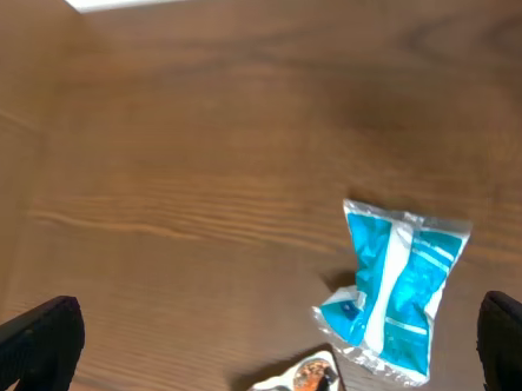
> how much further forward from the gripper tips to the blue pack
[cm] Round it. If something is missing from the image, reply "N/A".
19 cm
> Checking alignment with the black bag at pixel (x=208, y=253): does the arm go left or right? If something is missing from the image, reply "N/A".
N/A
